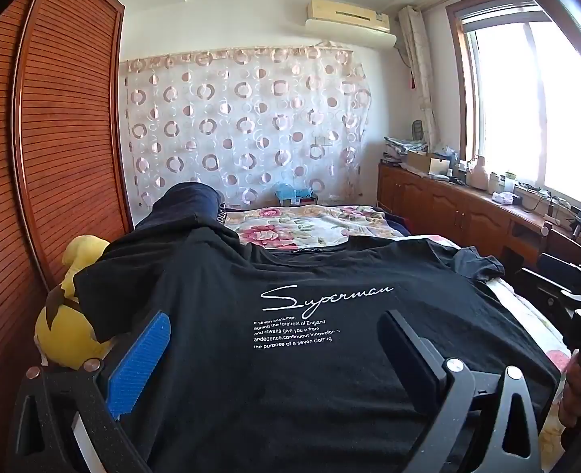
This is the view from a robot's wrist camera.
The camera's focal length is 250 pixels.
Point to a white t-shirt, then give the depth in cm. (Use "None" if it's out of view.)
None
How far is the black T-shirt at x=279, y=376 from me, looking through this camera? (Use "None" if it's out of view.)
It's 21.8 centimeters away.
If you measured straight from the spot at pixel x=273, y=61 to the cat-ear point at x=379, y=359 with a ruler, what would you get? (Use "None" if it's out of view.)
None
